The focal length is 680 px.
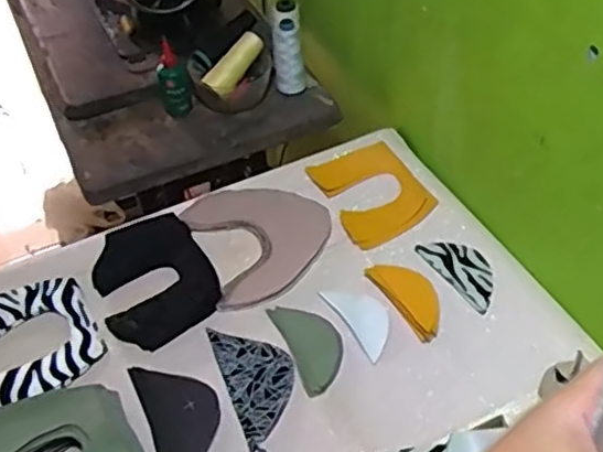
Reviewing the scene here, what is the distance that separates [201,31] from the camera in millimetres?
1089

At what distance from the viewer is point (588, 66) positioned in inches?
23.17

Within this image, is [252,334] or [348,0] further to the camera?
[348,0]

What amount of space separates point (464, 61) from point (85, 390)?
0.537 m

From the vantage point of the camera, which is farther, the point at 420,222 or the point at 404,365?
the point at 420,222

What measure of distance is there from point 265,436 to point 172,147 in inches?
18.08

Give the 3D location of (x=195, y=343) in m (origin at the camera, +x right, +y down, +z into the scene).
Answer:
(-0.115, 0.128, 0.752)

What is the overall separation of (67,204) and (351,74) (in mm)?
979

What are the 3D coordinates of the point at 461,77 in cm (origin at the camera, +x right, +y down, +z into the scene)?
(18.7, -17.3, 79.5)

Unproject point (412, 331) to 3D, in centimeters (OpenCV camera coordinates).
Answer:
(11.9, 11.3, 73.2)

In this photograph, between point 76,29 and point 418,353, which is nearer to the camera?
point 418,353

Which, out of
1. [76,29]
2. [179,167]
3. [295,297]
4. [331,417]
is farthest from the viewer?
[76,29]

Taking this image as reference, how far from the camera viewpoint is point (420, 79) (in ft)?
2.904

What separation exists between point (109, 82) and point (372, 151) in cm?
42.6

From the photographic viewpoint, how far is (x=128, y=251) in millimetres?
822

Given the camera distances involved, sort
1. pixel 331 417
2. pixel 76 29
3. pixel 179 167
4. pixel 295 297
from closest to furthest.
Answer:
pixel 331 417 < pixel 295 297 < pixel 179 167 < pixel 76 29

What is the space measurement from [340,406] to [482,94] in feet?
1.246

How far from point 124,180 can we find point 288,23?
0.318 metres

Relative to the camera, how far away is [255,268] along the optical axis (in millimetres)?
803

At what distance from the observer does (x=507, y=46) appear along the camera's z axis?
696 millimetres

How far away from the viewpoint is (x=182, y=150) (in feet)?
3.167

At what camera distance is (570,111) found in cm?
64.0

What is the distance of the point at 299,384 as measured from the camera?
0.699 metres
